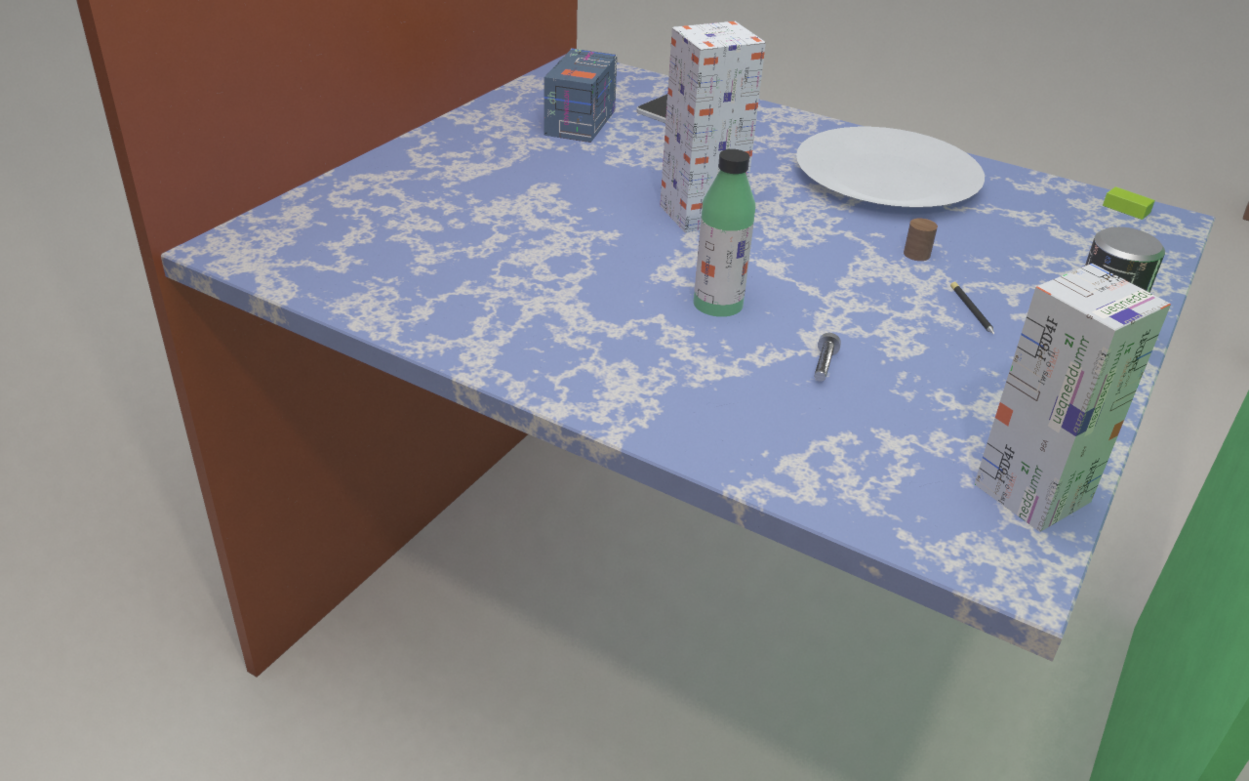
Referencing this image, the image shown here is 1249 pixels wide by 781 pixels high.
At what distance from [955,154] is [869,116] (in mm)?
2113

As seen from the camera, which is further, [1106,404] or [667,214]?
[667,214]

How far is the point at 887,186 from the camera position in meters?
1.409

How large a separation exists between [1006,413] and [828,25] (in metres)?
3.627

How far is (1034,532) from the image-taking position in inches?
35.49

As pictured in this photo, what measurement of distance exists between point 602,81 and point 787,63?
2532 mm

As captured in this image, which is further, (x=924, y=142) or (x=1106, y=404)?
(x=924, y=142)

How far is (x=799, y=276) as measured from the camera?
1222mm

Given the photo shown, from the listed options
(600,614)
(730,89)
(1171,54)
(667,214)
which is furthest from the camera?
(1171,54)

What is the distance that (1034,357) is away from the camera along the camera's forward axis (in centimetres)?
84.9

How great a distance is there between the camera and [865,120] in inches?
135.75

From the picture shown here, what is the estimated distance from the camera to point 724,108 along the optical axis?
1.215 meters

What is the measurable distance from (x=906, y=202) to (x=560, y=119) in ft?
1.563

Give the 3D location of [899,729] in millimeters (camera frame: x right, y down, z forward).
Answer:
(404, 499, 1596)

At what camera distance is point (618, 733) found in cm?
157.0

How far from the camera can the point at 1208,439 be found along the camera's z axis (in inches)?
86.19

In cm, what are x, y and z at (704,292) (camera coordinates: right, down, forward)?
(8.4, -10.3, 113.9)
